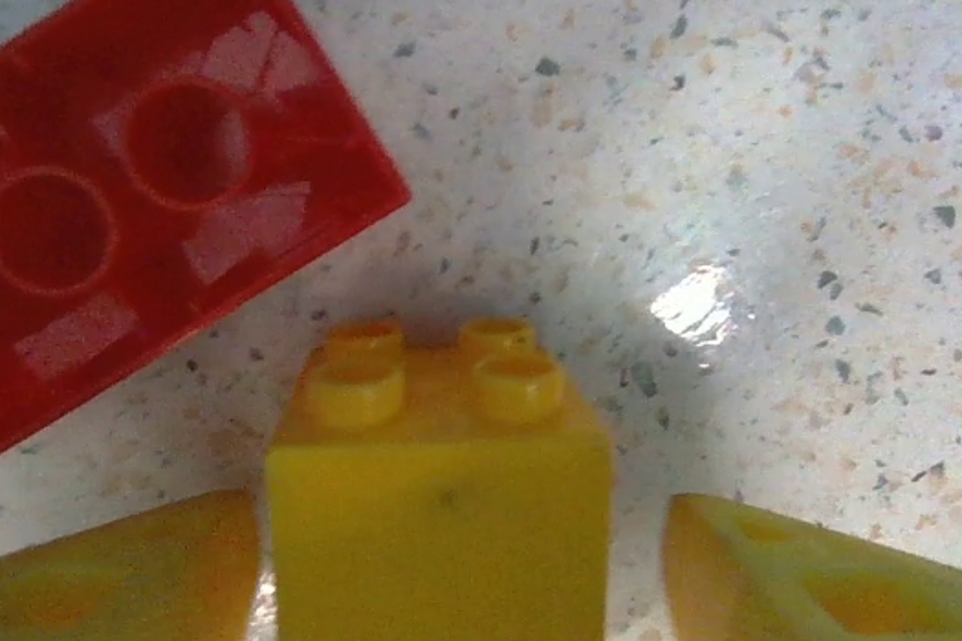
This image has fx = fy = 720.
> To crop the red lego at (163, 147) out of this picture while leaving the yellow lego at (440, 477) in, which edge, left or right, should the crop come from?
left
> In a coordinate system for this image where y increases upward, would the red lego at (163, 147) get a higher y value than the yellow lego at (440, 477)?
yes
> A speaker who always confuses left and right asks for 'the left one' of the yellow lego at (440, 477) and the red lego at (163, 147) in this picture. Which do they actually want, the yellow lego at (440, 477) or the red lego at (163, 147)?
the yellow lego
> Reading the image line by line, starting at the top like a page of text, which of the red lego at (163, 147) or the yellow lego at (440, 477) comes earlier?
the red lego
